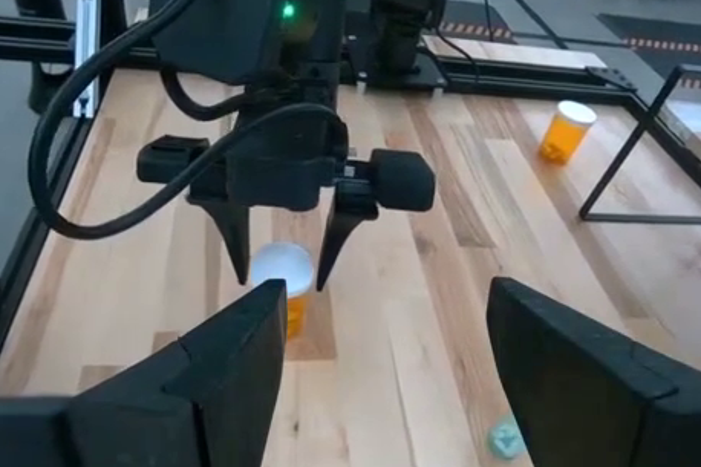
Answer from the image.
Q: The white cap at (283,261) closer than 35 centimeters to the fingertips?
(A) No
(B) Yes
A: B
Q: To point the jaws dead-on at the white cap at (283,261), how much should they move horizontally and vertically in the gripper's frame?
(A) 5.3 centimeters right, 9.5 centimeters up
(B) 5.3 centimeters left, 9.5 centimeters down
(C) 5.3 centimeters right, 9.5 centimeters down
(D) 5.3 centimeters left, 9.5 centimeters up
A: B
